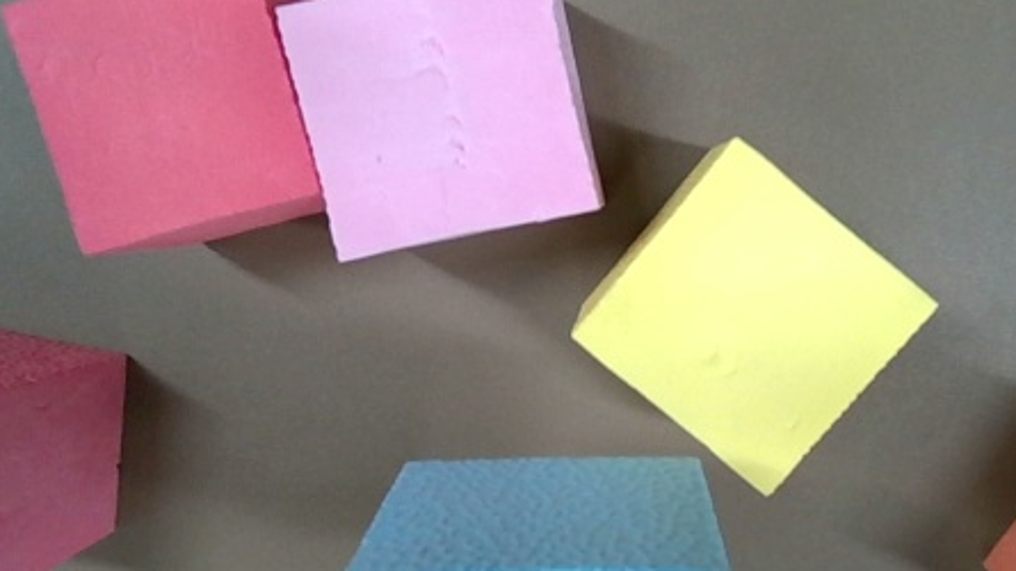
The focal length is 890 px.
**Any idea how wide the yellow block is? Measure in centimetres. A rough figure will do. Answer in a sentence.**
The breadth of the yellow block is about 6 centimeters.

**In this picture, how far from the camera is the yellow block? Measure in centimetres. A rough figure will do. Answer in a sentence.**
The camera is separated from the yellow block by 21 centimeters.

